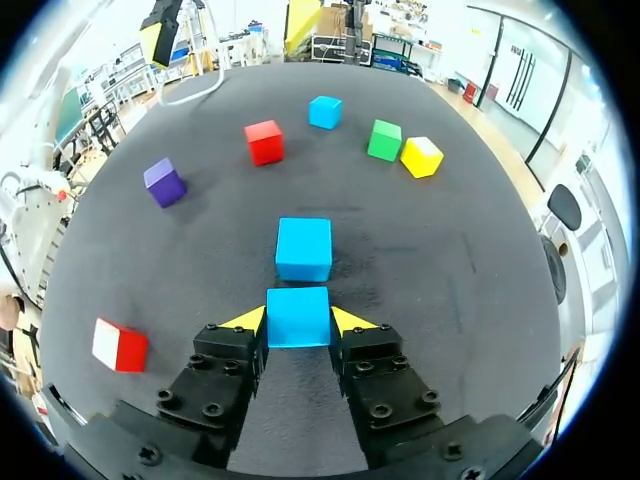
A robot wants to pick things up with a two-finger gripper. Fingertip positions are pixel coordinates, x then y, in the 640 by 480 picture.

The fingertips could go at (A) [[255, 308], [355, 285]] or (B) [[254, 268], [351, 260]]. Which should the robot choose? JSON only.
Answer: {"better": "B", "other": "slips"}

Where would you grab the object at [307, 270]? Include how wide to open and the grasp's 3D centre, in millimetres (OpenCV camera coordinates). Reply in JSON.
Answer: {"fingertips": [[265, 256], [343, 258]], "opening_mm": 51, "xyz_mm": [-1, 16, 136]}

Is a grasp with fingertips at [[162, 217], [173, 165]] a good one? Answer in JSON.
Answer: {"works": true}

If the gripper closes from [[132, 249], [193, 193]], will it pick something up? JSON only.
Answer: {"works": false, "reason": "misses"}

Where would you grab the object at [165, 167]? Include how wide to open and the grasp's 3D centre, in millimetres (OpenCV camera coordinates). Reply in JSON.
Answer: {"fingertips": [[147, 203], [189, 173]], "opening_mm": 52, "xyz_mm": [-134, -43, 170]}

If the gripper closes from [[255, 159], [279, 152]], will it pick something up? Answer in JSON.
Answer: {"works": false, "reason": "too_narrow"}

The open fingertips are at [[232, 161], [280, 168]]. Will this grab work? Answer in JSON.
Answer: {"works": false, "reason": "slips"}

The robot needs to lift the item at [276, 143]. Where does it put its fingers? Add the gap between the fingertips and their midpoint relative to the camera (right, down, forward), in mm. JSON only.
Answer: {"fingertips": [[239, 155], [289, 142]], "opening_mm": 52, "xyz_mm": [-41, -83, 195]}

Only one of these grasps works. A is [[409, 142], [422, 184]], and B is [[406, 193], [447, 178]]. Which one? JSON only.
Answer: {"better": "A", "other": "misses"}

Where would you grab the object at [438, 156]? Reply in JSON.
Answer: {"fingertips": [[403, 173], [443, 164]]}

